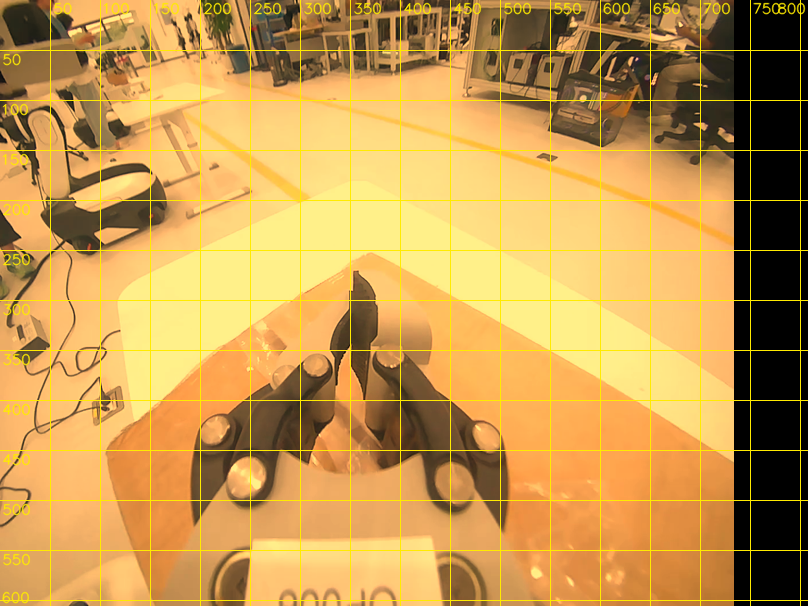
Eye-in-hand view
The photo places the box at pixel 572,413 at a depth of 14 centimeters.
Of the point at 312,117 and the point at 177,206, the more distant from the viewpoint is the point at 312,117.
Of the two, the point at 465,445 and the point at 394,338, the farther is the point at 394,338.
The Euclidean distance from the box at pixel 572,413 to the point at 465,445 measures 12 centimeters.
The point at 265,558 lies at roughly 4 centimeters from the camera.
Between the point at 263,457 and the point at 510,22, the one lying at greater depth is the point at 510,22.
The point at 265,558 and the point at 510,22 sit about 402 centimeters from each other.
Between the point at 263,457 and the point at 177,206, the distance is 238 centimeters.
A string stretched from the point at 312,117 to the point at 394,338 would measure 357 centimeters.
